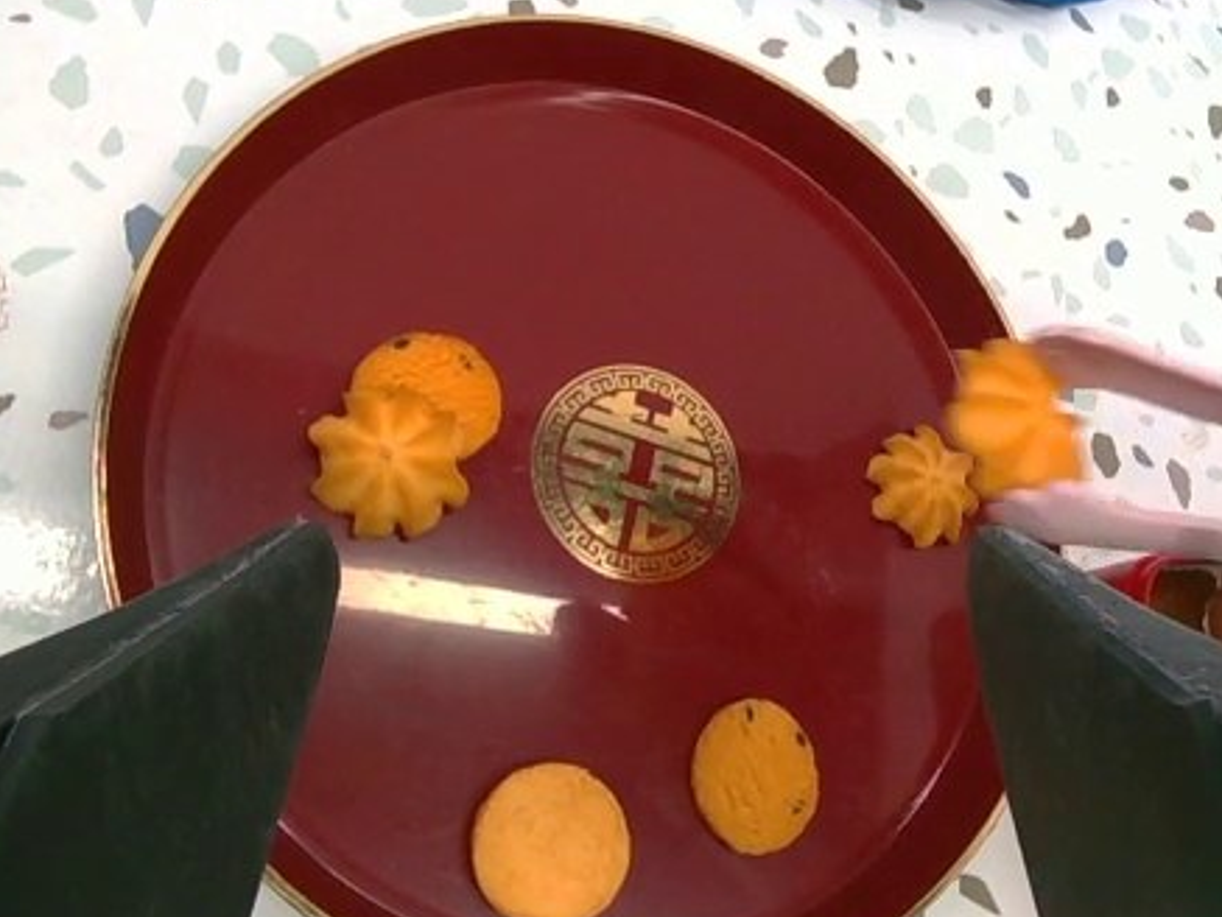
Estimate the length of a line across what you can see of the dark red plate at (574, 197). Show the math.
Actual size ≈ 23.5 cm
Opposite edges: (101, 519), (878, 524)
Size in the image = sqrt((878 - 101)^2 + (524 - 519)^2) = 777 px
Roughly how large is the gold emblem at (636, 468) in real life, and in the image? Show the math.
Actual size ≈ 6.8 cm
Opposite edges: (636, 367), (636, 580)
Size in the image = 580 - 367 = 213 px
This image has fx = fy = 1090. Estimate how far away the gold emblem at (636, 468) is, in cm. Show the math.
Depth = focal length * actual size / size in the image = 1090 * 6.8 / 213 = 34.8 cm
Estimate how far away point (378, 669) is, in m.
0.291
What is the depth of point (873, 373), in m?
0.397
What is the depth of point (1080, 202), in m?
0.484
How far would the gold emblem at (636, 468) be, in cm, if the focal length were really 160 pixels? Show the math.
Depth = focal length * actual size / size in the image = 160 * 6.8 / 213 = 5.1 cm
